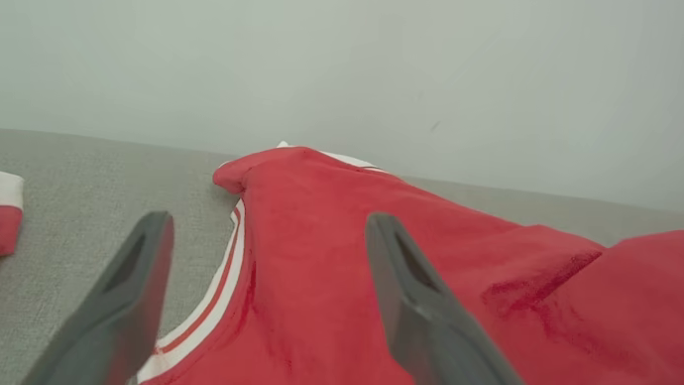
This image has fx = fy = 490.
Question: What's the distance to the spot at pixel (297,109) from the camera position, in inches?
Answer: roughly 23.9 inches

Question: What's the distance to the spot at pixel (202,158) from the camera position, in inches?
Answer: roughly 16.3 inches

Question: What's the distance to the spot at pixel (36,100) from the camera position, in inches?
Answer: roughly 20.8 inches

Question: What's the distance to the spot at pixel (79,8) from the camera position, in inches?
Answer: roughly 19.5 inches

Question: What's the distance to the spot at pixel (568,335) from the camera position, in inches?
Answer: roughly 10.8 inches

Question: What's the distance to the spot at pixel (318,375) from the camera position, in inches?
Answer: roughly 8.4 inches

